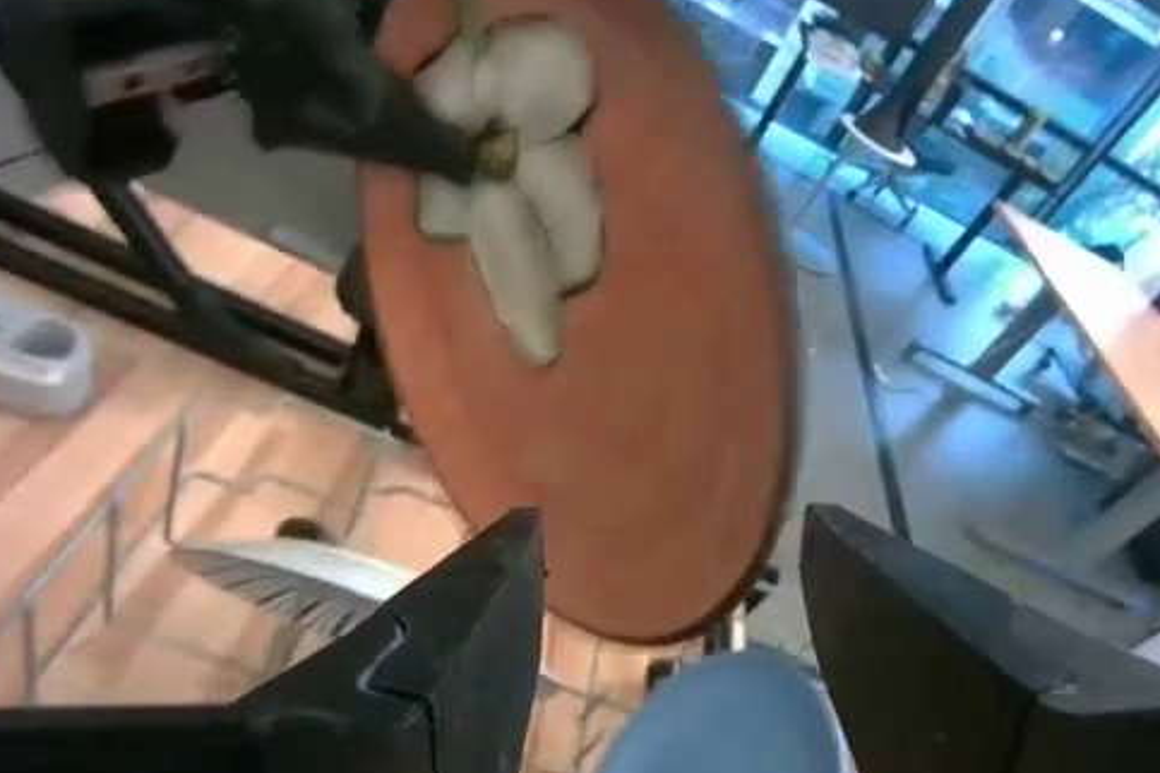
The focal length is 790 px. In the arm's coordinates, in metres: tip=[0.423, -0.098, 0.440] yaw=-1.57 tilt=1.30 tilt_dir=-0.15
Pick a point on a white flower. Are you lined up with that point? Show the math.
White flower: pixel (515, 82)
Going straight down, the gripper lands: below the picture
Error right in the picture: about -0.044 m
Error up in the picture: about 0.164 m
Picture right, in the arm's axes = (cos(yaw), sin(yaw)) = (cos(-1.57), sin(-1.57)) = (0.001, -1.000)
Picture up, in the arm's axes = (-sin(yaw), cos(yaw)) = (1.000, 0.001)
Move = error right * picture right + error up * picture up = -0.044 * (0.001, -1.000) + 0.164 * (1.000, 0.001) = (0.164, 0.044) m
Target = tip + move = (0.423, -0.098) + (0.164, 0.044) = (0.587, -0.054) m
Length of the move = sqrt(0.164^2 + 0.044^2) = 0.170 m
Lined up (within 0.02 m)? 0.170 >= 0.02, so no
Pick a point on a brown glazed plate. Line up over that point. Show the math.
Brown glazed plate: pixel (632, 438)
Going straight down, the gripper lands: below the picture
Error right in the picture: about 0.022 m
Error up in the picture: about 0.097 m
Picture right, in the arm's axes = (cos(yaw), sin(yaw)) = (cos(-1.57), sin(-1.57)) = (0.001, -1.000)
Picture up, in the arm's axes = (-sin(yaw), cos(yaw)) = (1.000, 0.001)
Move = error right * picture right + error up * picture up = 0.022 * (0.001, -1.000) + 0.097 * (1.000, 0.001) = (0.097, -0.022) m
Target = tip + move = (0.423, -0.098) + (0.097, -0.022) = (0.520, -0.120) m
Length of the move = sqrt(0.097^2 + (-0.022)^2) = 0.099 m
Lined up to begin with (within 0.02 m)? 0.099 >= 0.02, so no
